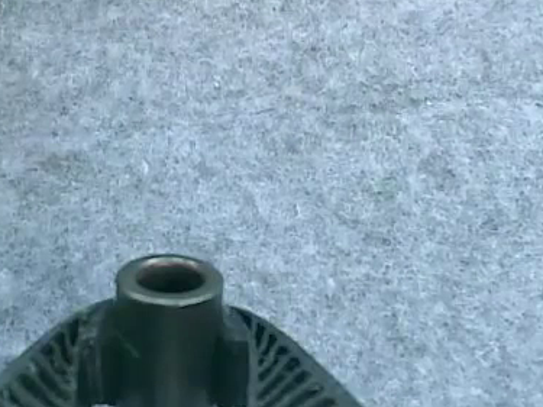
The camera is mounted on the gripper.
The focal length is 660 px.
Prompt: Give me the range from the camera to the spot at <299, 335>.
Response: 0.174 metres

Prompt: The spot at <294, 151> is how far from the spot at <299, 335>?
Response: 0.052 metres

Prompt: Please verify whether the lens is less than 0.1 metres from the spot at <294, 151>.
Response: no

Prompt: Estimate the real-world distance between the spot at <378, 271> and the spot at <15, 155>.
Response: 0.109 metres

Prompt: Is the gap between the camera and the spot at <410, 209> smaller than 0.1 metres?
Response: no

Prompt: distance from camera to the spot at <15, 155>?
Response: 0.187 metres

